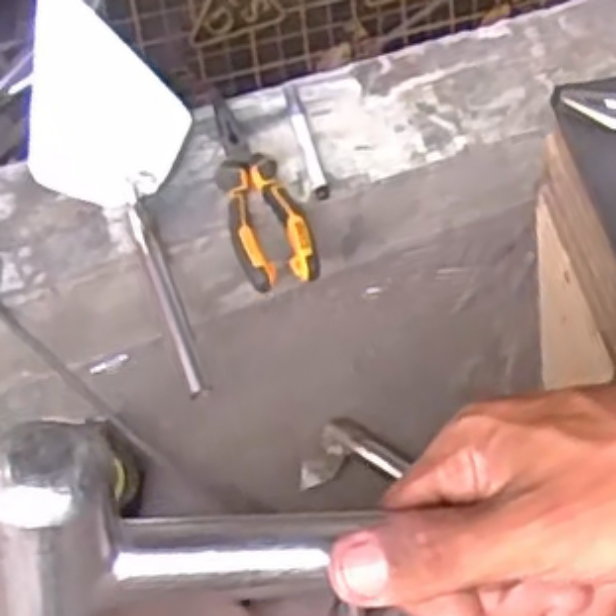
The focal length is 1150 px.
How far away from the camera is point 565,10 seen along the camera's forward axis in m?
1.047

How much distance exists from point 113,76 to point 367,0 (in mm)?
291

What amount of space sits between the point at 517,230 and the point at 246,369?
0.273 m

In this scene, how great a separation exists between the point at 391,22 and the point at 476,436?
784 millimetres

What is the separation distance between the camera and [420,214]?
0.969m

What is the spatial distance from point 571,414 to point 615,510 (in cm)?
3.4

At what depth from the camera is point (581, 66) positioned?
3.286 ft

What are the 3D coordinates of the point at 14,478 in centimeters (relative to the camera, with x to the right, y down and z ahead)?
(-8.0, 4.6, 32.5)

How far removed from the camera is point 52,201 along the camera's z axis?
90.0 cm

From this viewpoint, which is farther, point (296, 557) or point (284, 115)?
point (284, 115)

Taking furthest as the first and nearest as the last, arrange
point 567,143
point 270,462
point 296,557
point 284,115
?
point 284,115, point 270,462, point 567,143, point 296,557

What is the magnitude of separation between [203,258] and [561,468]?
575mm

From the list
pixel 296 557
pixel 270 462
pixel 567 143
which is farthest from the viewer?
pixel 270 462

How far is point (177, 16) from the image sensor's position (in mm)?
1004

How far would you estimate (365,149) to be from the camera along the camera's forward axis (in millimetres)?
935

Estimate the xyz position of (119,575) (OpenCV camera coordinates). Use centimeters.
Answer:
(-5.5, 7.9, 35.4)

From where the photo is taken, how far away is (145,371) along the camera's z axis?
0.919 m

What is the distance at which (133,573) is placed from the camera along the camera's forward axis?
13.99 inches

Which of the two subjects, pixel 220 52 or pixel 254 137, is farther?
pixel 220 52

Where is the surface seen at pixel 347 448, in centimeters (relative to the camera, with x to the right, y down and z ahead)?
(3.0, 10.3, 86.4)

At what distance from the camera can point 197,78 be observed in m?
1.045

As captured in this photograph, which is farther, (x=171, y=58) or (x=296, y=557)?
(x=171, y=58)

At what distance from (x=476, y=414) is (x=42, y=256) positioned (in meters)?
0.558
